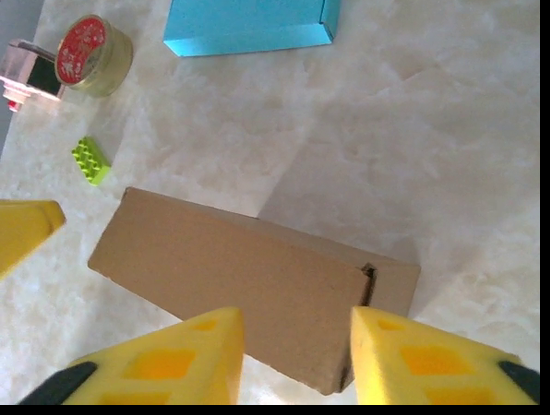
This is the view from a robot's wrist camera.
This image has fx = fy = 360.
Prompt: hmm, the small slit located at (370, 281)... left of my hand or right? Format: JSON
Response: {"value": "right"}

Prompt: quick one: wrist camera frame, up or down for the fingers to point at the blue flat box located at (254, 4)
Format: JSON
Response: {"value": "up"}

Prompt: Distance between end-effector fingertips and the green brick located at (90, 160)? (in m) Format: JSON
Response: {"value_m": 0.439}

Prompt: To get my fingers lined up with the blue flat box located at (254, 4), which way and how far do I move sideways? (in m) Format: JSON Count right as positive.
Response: {"right_m": -0.040}

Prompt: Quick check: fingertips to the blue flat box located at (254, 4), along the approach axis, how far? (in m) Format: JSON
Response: {"value_m": 0.334}

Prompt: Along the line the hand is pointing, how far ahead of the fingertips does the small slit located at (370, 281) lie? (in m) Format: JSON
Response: {"value_m": 0.042}

